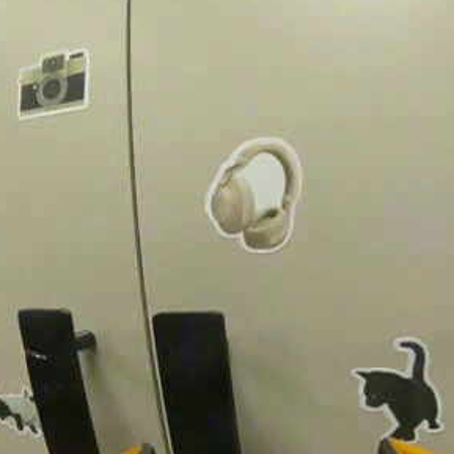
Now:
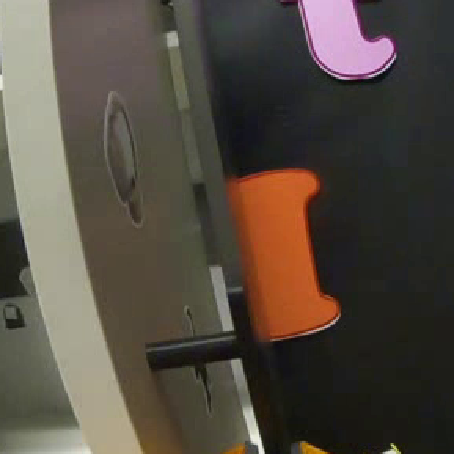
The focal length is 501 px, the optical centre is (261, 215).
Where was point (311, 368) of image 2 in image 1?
out of view
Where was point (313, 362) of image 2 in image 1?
out of view
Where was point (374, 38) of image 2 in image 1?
out of view
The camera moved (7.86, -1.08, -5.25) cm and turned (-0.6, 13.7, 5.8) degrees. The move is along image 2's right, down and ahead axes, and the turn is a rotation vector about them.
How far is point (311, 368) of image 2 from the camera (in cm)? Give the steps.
Match in image 1: out of view, so can't triangulate
Depth ≈ 74.7 cm
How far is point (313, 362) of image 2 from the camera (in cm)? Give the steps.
Match in image 1: out of view, so can't triangulate
Depth ≈ 74.8 cm
